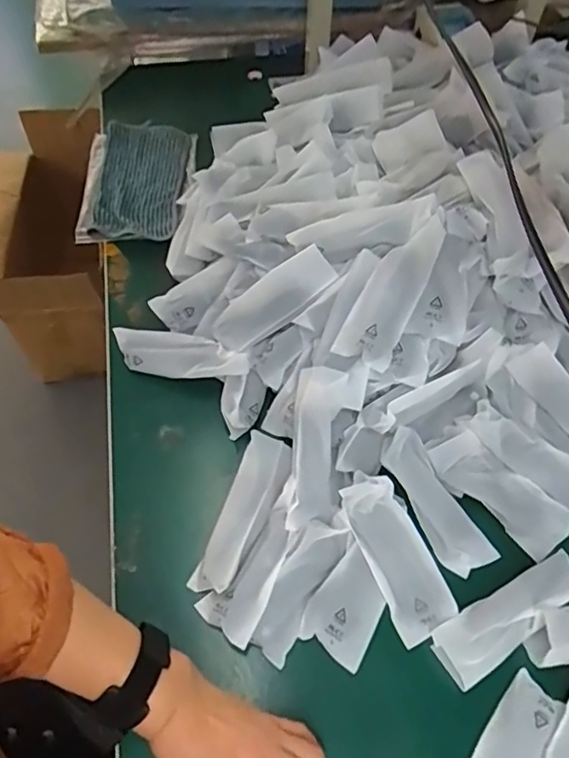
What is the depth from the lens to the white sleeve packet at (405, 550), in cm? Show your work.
Edge pixels: (355, 474), (433, 630)
Real size across the view: about 15.5 cm
Size in pixels = sqrt((433 - 355)^2 + (630 - 474)^2) = 174 px
Focal length: about 580 px
Distance from the camera = focal length * real size / size in pixels = 580 * 15.5 / 174 = 51.7 cm
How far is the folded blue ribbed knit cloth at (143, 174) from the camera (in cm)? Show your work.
Edge pixels: (148, 121), (148, 240)
Real size across the view: about 16.3 cm
Size in pixels = 240 - 121 = 119 px
Distance from the camera = focal length * real size / size in pixels = 580 * 16.3 / 119 = 79.4 cm
